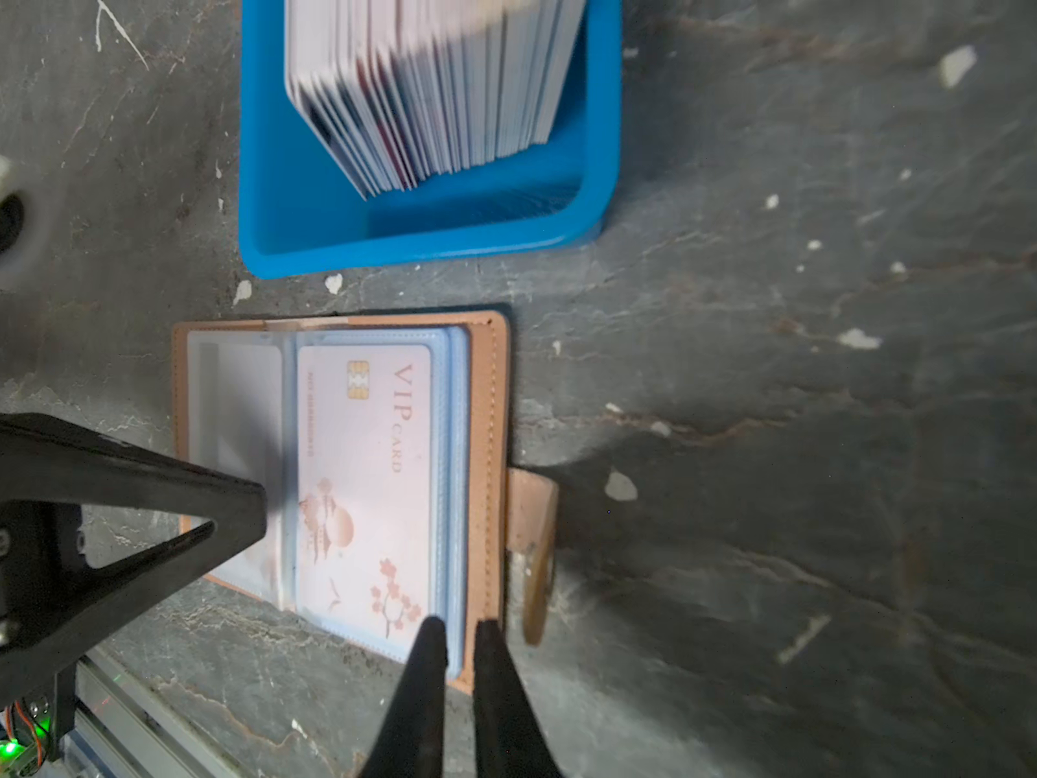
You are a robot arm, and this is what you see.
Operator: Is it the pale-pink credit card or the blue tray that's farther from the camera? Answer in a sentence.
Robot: That's the pale-pink credit card.
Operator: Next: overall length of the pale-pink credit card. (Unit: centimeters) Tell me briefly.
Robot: Estimated 8.9 cm.
